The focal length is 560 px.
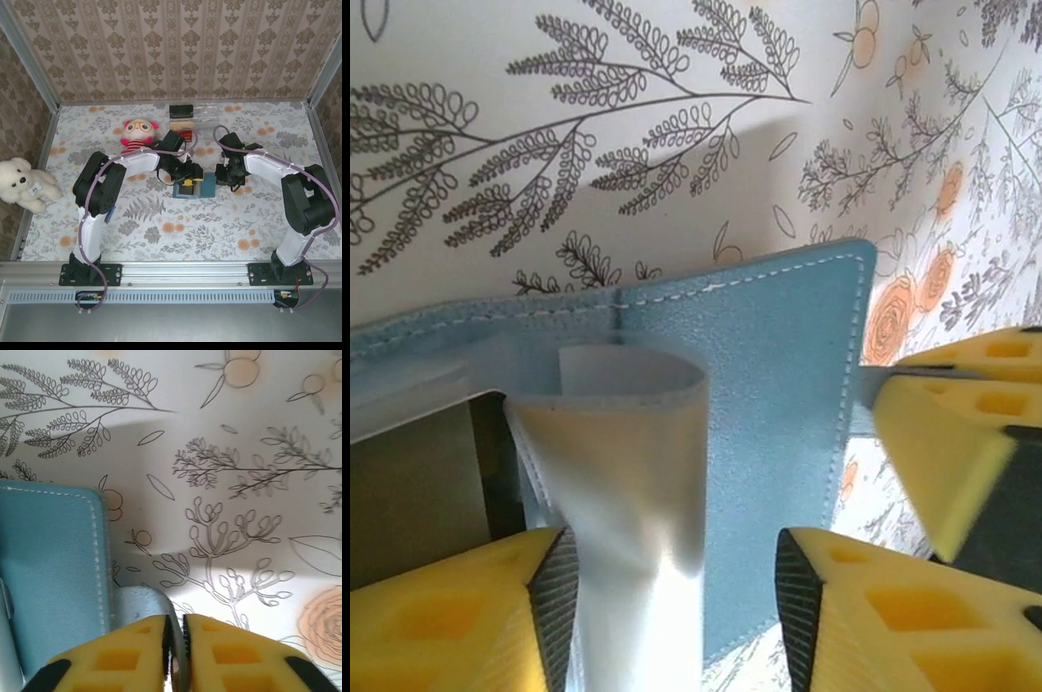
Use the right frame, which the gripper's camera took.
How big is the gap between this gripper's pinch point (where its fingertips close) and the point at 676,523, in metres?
0.009

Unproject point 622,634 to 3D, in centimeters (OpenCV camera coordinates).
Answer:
(-1.2, 4.9, 9.5)

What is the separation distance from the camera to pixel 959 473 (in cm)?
11.9

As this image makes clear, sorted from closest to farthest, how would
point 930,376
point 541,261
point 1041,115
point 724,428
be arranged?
point 541,261 → point 724,428 → point 930,376 → point 1041,115

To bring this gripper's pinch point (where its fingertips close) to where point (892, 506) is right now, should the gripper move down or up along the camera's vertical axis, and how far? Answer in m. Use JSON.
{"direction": "down", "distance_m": 0.051}

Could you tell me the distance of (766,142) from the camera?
0.125m

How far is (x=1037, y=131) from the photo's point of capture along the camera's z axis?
0.898 ft

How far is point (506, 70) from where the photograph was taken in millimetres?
77

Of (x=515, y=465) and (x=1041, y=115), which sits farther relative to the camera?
(x=1041, y=115)

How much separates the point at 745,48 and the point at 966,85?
122mm

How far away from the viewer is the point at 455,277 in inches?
3.19

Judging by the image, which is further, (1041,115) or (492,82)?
(1041,115)

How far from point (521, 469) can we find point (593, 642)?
3.7 centimetres

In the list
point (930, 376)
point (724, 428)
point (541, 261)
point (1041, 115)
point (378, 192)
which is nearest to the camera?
point (378, 192)

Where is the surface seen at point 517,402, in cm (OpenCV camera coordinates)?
(-2.4, 0.8, 7.5)

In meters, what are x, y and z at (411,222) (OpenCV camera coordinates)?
(-0.038, -0.017, 0.074)

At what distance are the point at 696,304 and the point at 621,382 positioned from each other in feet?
0.065

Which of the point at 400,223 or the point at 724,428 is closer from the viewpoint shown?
the point at 400,223

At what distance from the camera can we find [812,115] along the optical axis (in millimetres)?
134

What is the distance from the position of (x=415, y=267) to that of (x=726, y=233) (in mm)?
68

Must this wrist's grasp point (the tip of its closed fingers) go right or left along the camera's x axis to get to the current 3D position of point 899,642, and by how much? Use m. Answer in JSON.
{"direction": "right", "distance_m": 0.024}

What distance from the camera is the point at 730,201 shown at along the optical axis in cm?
12.2

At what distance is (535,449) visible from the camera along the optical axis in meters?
0.079

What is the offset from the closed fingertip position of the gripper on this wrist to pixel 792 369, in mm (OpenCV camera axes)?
(23, -30, 23)

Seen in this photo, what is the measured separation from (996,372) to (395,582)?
13.4 cm

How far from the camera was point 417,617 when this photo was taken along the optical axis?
6.8 cm

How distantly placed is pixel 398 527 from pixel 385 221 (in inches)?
1.64
